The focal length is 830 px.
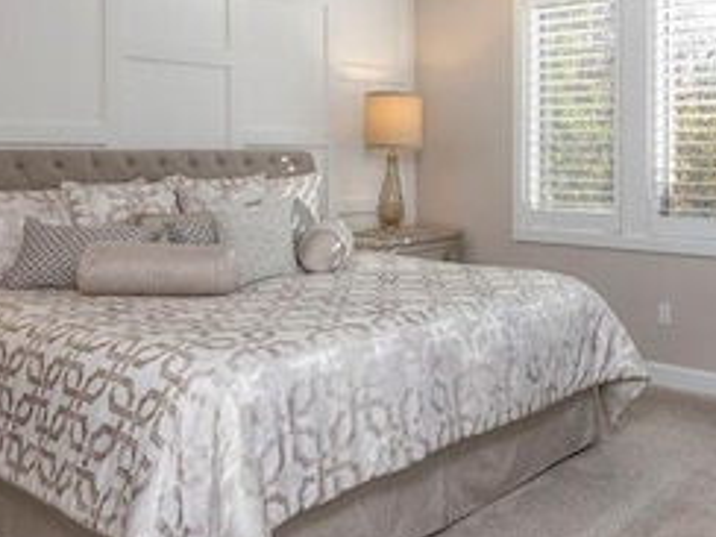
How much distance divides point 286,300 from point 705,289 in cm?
224

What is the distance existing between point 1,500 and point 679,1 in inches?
141

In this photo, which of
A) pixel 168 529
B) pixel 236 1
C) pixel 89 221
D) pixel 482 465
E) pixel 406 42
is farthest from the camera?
pixel 406 42

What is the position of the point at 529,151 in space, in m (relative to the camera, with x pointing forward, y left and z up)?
(4.85, -1.04, 0.71)

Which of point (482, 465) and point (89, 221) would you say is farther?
point (89, 221)

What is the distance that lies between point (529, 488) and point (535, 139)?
235 centimetres

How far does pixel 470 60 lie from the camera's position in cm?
510

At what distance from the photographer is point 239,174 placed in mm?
4581

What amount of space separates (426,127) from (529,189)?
0.91 meters

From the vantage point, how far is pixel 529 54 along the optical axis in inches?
188

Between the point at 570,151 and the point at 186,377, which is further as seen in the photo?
the point at 570,151

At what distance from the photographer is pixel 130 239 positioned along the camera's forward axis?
3.62 m

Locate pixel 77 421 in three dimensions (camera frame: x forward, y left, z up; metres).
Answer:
(2.47, 0.69, -0.38)

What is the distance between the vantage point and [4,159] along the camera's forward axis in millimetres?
3956

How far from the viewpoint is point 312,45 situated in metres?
4.97

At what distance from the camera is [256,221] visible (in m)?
3.70

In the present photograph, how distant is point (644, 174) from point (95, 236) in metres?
2.63

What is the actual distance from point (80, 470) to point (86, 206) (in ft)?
5.36

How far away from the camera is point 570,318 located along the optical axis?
123 inches

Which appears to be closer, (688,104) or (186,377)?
(186,377)

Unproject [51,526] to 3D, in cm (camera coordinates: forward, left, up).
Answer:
(274, 82, -72)

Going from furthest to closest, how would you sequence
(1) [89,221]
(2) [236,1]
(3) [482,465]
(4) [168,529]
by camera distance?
(2) [236,1]
(1) [89,221]
(3) [482,465]
(4) [168,529]

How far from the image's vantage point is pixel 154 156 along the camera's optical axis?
4331 millimetres
